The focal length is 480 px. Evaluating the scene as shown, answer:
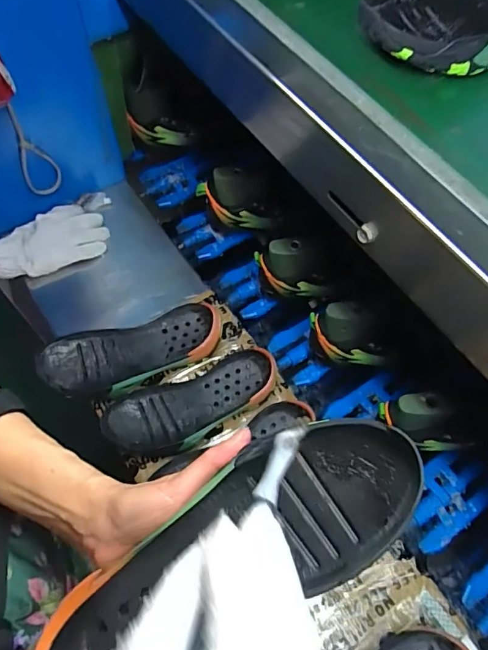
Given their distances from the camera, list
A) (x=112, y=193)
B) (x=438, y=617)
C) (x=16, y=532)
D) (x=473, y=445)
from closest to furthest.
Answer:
(x=16, y=532), (x=438, y=617), (x=473, y=445), (x=112, y=193)

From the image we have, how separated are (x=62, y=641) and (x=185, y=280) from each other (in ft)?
1.807

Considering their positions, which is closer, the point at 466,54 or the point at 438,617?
the point at 466,54

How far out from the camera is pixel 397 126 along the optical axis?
395 millimetres

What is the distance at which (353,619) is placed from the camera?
1.802ft

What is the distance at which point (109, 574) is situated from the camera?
296 mm

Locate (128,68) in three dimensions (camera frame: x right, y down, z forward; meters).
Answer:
(-0.187, -0.412, 0.787)

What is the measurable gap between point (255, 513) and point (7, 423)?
8.41 inches

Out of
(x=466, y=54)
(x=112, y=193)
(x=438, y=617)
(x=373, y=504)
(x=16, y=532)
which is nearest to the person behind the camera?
(x=373, y=504)

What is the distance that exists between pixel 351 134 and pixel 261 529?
1.001 ft

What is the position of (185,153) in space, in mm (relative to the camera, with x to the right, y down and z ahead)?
(-111, -321, 916)

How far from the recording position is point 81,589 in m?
0.284

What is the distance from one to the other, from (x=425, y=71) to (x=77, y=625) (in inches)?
19.30

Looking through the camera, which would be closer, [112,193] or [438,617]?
[438,617]

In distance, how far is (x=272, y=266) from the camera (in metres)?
0.709

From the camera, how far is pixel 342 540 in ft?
0.904

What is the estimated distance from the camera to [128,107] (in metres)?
0.858

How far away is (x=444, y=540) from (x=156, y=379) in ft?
1.451

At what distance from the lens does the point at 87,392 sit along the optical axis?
63.9 cm

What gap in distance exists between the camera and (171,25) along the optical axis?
584 millimetres

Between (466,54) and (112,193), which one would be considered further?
(112,193)

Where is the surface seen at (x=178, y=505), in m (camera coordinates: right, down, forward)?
(-0.042, 0.115, 0.298)

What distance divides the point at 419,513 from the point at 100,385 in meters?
0.463
